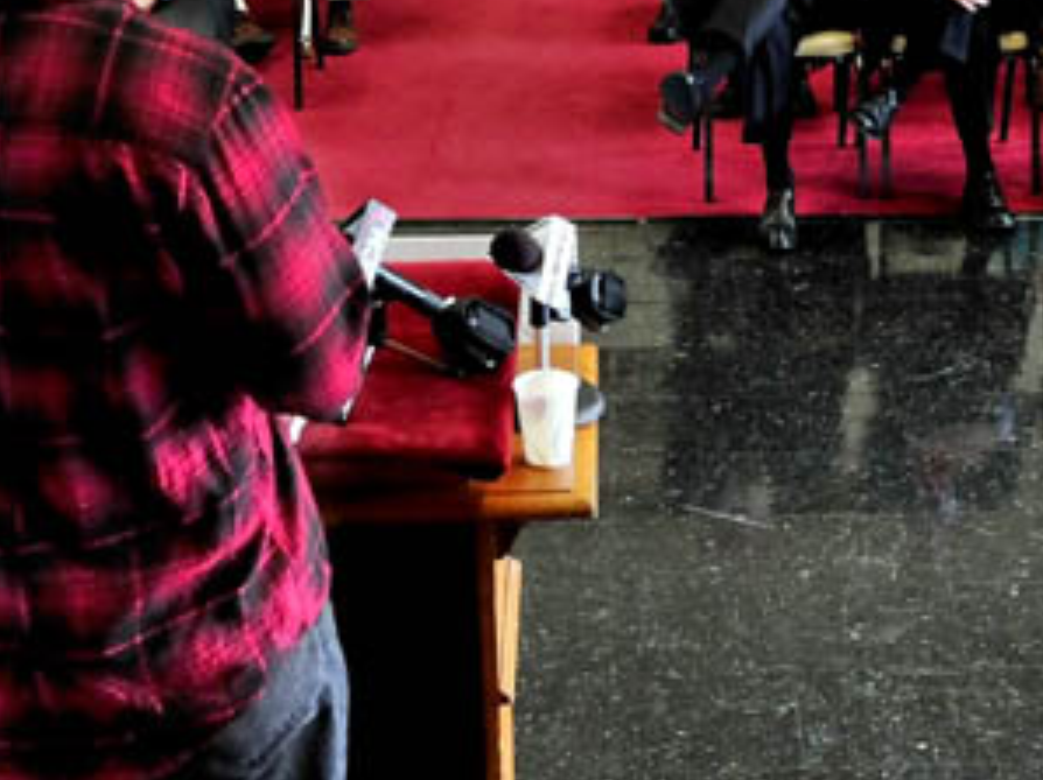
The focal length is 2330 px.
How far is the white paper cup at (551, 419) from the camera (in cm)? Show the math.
Opposite edges: (547, 367), (547, 470)
Real size ≈ 10.7 cm
Size in the image = 470 - 367 = 103 px
Depth = focal length * real size / size in the image = 2330 * 10.7 / 103 = 242.0 cm
